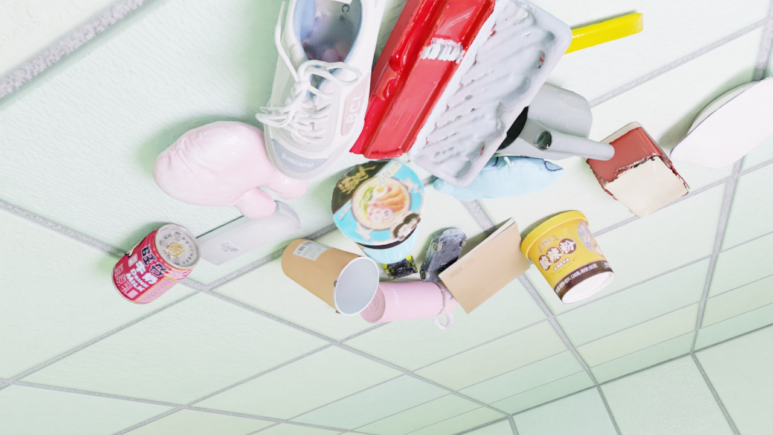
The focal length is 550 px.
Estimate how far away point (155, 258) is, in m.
0.635
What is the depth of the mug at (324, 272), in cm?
72.9
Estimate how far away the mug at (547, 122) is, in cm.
58.5
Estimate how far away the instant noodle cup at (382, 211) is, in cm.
68.9
